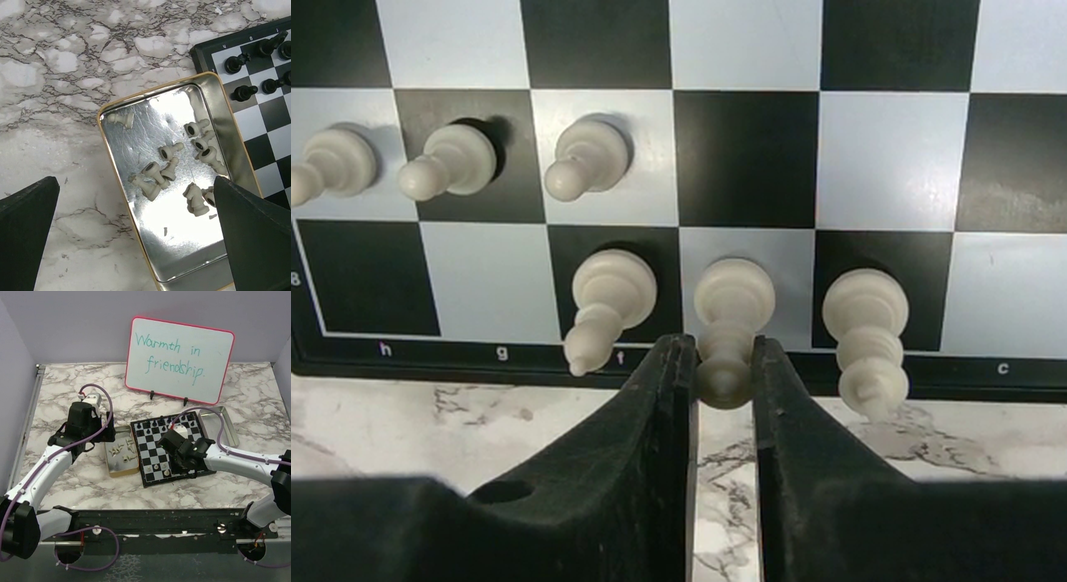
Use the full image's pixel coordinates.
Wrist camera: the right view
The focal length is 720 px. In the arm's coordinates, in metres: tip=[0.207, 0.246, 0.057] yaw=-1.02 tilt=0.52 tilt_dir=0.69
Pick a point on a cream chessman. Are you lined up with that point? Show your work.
Cream chessman: at (734, 295)
Spot straight below the gripper: (735, 316)
Error right in the image ≈ 0.000 m
Error up in the image ≈ 0.005 m
Image right, in the arm's axes = (cos(yaw), sin(yaw)) = (cos(-1.02), sin(-1.02)) = (0.523, -0.852)
Image up, in the arm's axes = (-sin(yaw), cos(yaw)) = (0.852, 0.523)
Move = error right × image right + error up × image up = 0.000 × (0.523, -0.852) + 0.005 × (0.852, 0.523) = (0.004, 0.003) m
Goal = tip + move = (0.207, 0.246) + (0.004, 0.003) = (0.211, 0.249) m
Length of the move = √(0.004² + 0.003²) = 0.005 m
Lined up (within 0.02 m)? 0.005 < 0.02, so yes
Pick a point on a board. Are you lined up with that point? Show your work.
Board: at (1039, 161)
Spot straight below the gripper: (735, 316)
Error right in the image ≈ 0.066 m
Error up in the image ≈ 0.035 m
Image right, in the arm's axes = (cos(yaw), sin(yaw)) = (cos(-1.02), sin(-1.02)) = (0.523, -0.852)
Image up, in the arm's axes = (-sin(yaw), cos(yaw)) = (0.852, 0.523)
Move = error right × image right + error up × image up = 0.066 × (0.523, -0.852) + 0.035 × (0.852, 0.523) = (0.064, -0.038) m
Goal = tip + move = (0.207, 0.246) + (0.064, -0.038) = (0.271, 0.208) m
Length of the move = √(0.064² + (-0.038)²) = 0.074 m
Lined up (within 0.02 m)? 0.074 ≥ 0.02, so no
